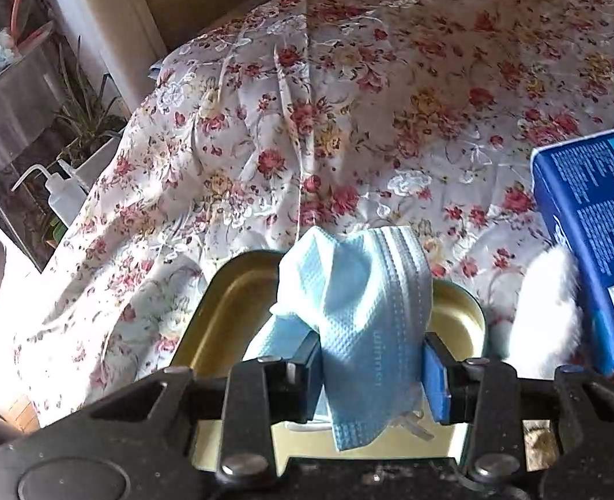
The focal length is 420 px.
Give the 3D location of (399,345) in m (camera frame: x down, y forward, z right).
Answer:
(0.027, 0.118, 0.026)

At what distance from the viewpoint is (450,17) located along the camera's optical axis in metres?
0.39

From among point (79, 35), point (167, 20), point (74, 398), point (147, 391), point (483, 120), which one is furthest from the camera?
point (79, 35)

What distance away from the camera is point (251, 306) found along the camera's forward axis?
1.102 ft

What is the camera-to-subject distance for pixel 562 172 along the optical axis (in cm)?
24.0

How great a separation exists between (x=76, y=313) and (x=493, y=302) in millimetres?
392

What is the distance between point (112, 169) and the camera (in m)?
0.45

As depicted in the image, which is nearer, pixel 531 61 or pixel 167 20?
pixel 531 61

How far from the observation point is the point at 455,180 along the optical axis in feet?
1.10

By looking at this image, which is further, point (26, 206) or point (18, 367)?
point (26, 206)

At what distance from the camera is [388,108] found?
1.156 feet

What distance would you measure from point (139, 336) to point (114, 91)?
0.43 meters

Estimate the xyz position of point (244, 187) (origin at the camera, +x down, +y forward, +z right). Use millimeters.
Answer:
(-58, 397, -59)

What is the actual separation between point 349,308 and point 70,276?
405 mm

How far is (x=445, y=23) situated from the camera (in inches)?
15.05

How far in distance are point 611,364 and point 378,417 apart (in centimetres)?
16.2

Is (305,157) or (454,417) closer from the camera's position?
(454,417)

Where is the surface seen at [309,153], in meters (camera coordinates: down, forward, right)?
(-0.083, 0.368, 0.001)

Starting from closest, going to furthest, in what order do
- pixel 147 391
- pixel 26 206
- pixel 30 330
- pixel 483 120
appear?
pixel 147 391
pixel 483 120
pixel 30 330
pixel 26 206

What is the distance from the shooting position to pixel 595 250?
20.9 centimetres

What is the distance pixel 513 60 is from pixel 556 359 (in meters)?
0.33

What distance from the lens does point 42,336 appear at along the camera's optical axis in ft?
1.32

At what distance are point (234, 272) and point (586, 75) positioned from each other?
0.39m
